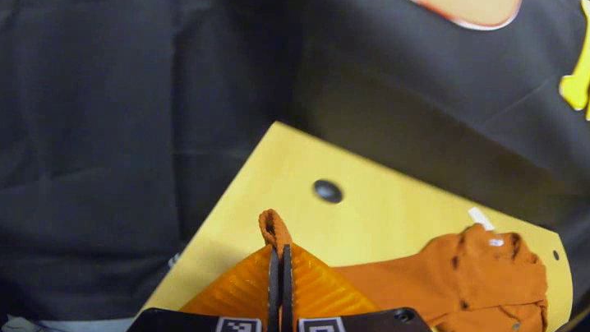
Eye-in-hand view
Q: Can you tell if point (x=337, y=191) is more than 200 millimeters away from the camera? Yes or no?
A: yes
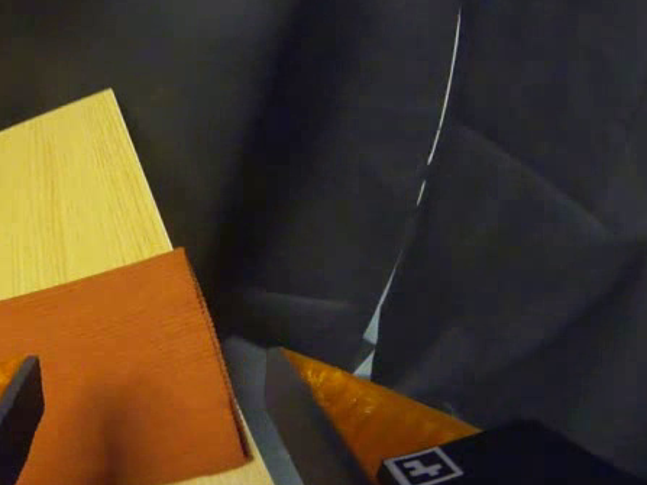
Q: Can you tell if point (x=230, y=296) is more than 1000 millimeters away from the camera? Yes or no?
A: no
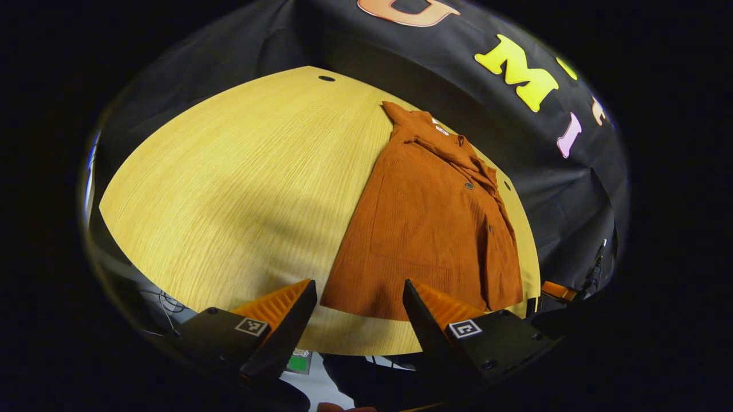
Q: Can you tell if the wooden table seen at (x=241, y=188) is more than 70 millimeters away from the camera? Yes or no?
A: yes
